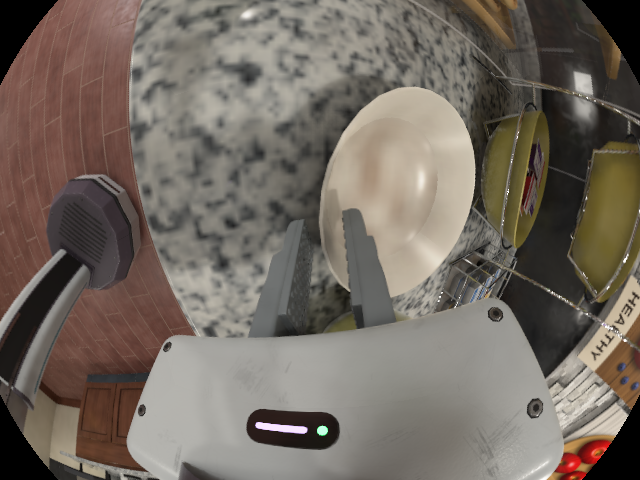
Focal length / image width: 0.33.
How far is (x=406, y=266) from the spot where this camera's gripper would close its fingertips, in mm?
87

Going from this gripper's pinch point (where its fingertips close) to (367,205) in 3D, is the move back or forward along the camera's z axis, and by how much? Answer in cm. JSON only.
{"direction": "forward", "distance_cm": 2.0}

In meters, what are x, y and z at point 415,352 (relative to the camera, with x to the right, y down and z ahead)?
(0.020, 0.023, 0.037)

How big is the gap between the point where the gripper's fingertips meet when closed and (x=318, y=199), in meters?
0.020

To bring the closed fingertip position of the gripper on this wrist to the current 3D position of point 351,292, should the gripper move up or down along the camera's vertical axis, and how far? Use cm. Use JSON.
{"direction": "down", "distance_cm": 3.3}

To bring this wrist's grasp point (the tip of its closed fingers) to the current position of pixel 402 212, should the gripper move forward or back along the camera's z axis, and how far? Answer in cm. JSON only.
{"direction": "forward", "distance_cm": 4.0}

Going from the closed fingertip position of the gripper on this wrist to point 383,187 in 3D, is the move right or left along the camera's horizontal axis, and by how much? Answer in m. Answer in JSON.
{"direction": "right", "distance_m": 0.046}

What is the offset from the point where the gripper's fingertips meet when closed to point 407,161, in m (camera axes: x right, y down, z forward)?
(0.070, -0.052, 0.019)

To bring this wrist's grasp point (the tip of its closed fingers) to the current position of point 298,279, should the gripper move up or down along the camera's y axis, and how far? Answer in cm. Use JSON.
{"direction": "down", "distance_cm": 3.2}

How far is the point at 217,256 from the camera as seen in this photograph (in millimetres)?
141

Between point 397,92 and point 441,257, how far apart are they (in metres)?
0.144

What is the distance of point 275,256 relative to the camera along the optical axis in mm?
102

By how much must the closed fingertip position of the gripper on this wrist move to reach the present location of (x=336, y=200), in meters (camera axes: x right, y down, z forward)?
(0.006, -0.012, 0.000)

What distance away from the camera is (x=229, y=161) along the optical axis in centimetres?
11.9

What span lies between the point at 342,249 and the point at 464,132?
13.3 cm

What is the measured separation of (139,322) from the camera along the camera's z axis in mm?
974

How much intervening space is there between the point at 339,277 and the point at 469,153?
0.478ft

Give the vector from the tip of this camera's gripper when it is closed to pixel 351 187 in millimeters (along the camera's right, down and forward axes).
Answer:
(18, -24, 7)

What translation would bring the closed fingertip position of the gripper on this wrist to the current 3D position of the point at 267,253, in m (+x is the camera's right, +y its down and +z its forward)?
(-0.045, 0.025, 0.012)

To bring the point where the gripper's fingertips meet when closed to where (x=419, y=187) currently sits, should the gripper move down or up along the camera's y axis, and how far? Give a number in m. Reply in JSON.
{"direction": "up", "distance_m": 0.033}
